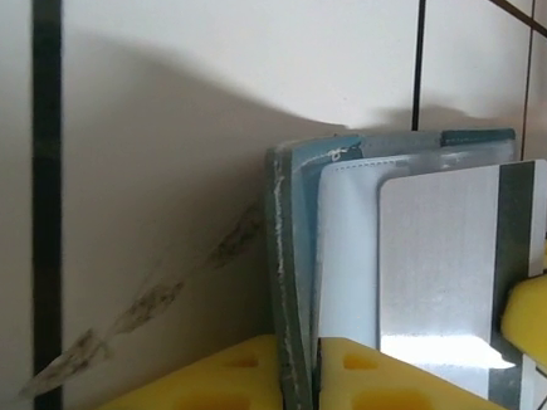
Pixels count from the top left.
Weighing the surface at (367, 71) against the surface at (201, 380) for camera distance, the nearer is the surface at (201, 380).
Of the surface at (474, 278) and the surface at (180, 89), the lower depth value goes to the surface at (180, 89).
The distance separating the surface at (201, 380) and the surface at (24, 244) is roughly 3 cm.
Comparing the surface at (131, 199) and the surface at (381, 33), the smaller distance from the camera belongs to the surface at (131, 199).
The real-world distance between the surface at (367, 71) and the surface at (180, 89) is approximately 5 cm.
The surface at (24, 244) appears at a camera distance of 6 cm.
The distance separating the surface at (474, 278) and the surface at (131, 199) is roughly 9 cm.
